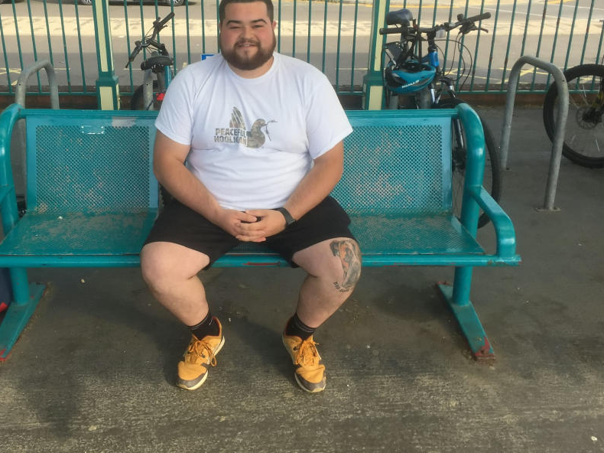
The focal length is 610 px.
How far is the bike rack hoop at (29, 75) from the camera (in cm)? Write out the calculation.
Opposite edges: (50, 62), (50, 107)
Physical size ≈ 27.3 cm
Apparent size = 107 - 62 = 45 px
Depth = focal length × physical size / apparent size = 610 × 27.3 / 45 = 370.1 cm
